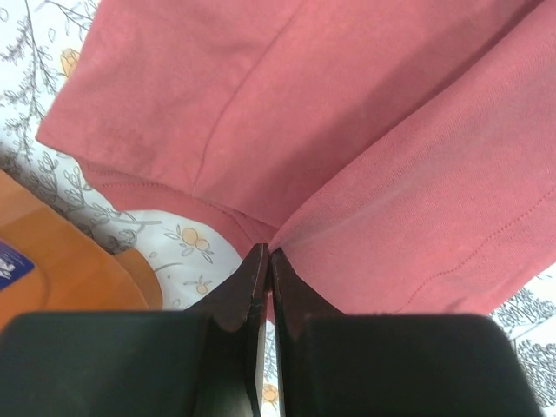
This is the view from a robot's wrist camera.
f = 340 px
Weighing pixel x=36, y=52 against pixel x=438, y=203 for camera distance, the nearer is pixel x=438, y=203.
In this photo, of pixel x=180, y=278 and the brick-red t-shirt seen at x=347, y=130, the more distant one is pixel x=180, y=278.
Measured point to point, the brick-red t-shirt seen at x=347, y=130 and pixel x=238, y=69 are 2.4 inches apart.
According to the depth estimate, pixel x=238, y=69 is 6.5 inches from the camera.
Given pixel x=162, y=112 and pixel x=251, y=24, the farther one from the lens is pixel x=162, y=112.
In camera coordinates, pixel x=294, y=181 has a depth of 7.2 inches.
